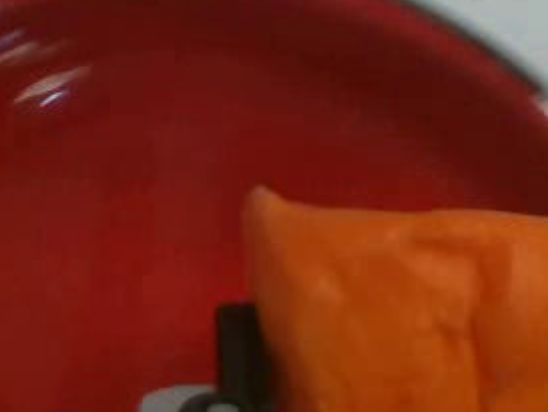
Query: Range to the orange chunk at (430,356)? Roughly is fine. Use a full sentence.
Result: The orange chunk at (430,356) appears at a camera distance of 158 mm.
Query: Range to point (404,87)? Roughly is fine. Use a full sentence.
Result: Point (404,87) appears at a camera distance of 282 mm.
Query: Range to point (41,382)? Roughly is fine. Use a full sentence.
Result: Point (41,382) appears at a camera distance of 301 mm.
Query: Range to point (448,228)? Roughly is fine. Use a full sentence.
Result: Point (448,228) appears at a camera distance of 162 mm.
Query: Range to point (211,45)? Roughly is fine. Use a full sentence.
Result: Point (211,45) appears at a camera distance of 291 mm.
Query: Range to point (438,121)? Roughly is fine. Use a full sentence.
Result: Point (438,121) appears at a camera distance of 284 mm.
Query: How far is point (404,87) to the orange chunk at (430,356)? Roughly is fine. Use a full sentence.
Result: The orange chunk at (430,356) lies at a distance from point (404,87) of about 133 mm.
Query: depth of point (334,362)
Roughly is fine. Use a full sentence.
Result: The distance between the lens and point (334,362) is 158 mm.
